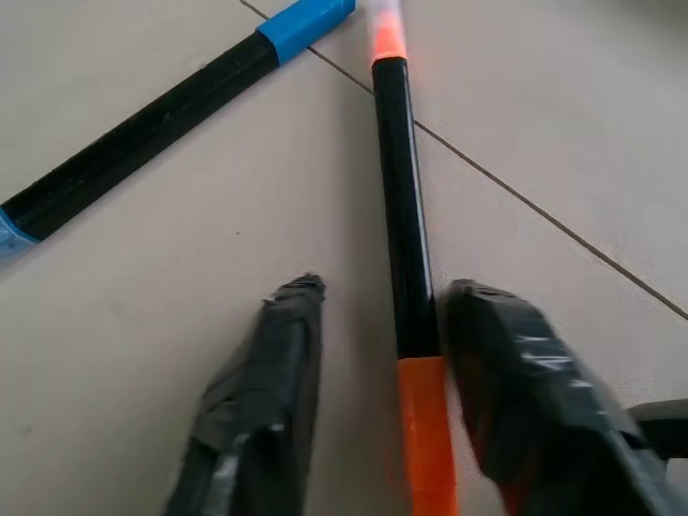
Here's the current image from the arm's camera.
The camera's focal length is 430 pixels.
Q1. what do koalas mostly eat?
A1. koalas mostly eat eucalyptus leaves.

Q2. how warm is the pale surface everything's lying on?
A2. can't tell from a photo

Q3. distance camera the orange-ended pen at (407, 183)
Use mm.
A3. 102 millimeters

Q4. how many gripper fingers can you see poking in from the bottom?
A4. two

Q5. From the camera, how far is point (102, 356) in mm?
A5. 97 millimeters

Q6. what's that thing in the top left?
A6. a black pen or marker with blue ends

